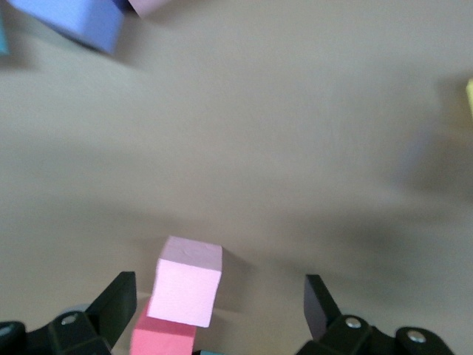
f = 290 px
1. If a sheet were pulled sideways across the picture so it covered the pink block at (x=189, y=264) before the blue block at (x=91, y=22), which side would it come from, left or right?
Right.
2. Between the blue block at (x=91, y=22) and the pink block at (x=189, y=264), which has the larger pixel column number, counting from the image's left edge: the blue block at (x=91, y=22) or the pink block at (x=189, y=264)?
The pink block.
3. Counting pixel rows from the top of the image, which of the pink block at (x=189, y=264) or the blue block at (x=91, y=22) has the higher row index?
The pink block.
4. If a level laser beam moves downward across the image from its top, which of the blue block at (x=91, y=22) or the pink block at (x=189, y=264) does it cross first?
The blue block.
